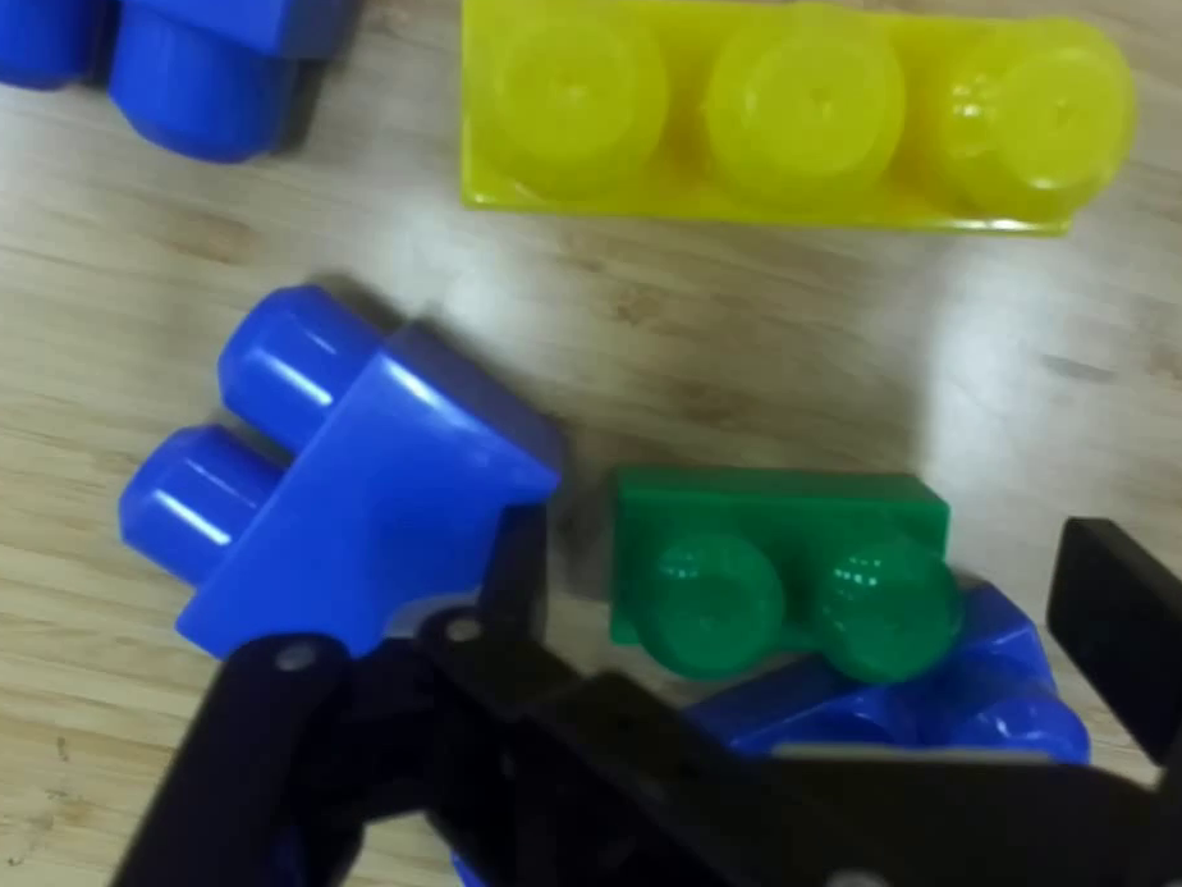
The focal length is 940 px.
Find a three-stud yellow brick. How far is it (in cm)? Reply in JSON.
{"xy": [805, 108], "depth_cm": 11.8}
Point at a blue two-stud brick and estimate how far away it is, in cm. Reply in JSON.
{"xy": [370, 503], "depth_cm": 15.5}
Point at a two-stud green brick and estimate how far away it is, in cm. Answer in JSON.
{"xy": [779, 517], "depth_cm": 16.9}
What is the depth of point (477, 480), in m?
0.155
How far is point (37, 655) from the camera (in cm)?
19.2
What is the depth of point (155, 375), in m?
0.178
